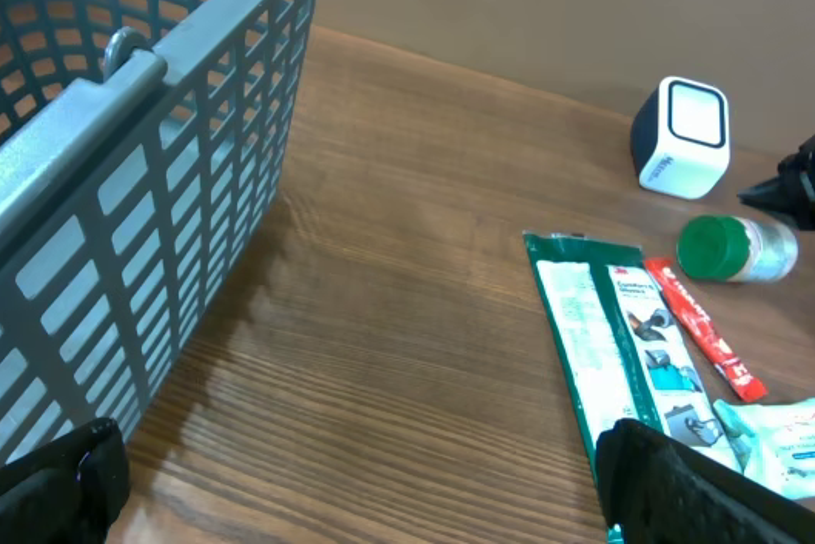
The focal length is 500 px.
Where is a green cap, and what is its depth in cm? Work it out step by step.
Pixel: (712, 245)
Edge pixels: (714, 216), (714, 278)
Size in pixels = 278 - 216 = 62 px
Real size: about 6.2 cm
Distance = focal length * real size / size in pixels = 500 * 6.2 / 62 = 50.0 cm
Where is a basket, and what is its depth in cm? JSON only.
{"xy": [82, 134], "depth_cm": 13.1}
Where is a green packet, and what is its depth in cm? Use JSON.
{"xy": [630, 373], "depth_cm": 42.8}
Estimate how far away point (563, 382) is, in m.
0.426
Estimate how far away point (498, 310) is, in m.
0.459
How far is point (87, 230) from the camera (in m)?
0.165
